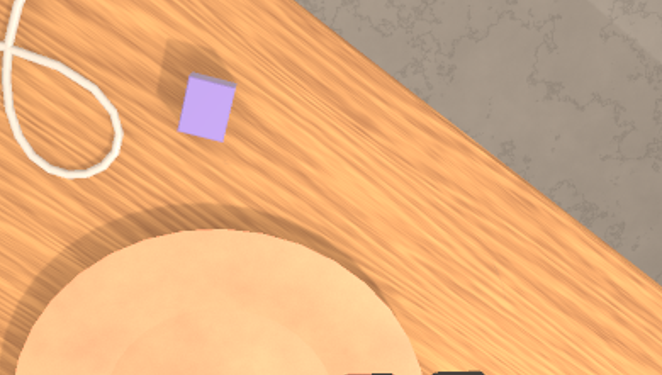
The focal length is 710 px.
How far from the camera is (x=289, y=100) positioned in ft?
1.292

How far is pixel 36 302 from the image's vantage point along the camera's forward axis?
40.6cm

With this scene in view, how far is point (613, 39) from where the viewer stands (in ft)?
3.513

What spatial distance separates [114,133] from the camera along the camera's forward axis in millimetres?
388

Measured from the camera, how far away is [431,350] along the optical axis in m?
0.439

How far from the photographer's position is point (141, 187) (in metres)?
0.397

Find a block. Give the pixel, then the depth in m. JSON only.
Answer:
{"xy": [206, 107], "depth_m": 0.367}
